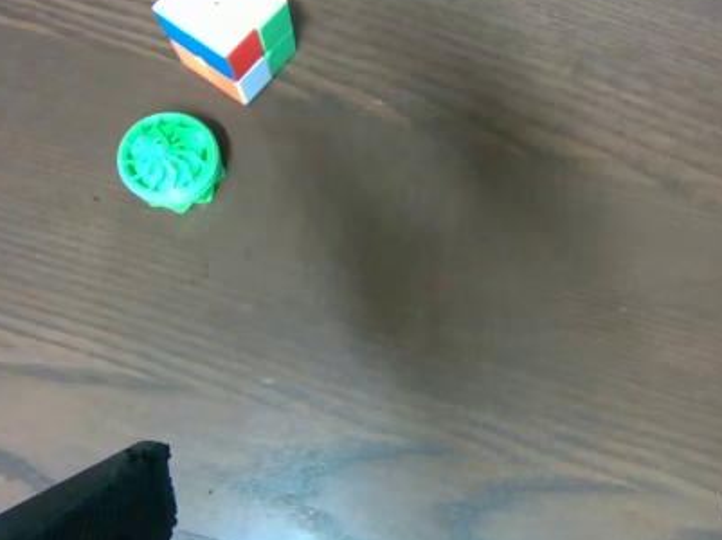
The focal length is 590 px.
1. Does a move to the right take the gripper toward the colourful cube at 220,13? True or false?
False
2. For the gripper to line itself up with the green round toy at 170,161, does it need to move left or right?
Left
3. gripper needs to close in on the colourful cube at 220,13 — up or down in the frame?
Up
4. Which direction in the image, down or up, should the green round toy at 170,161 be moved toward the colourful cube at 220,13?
Up
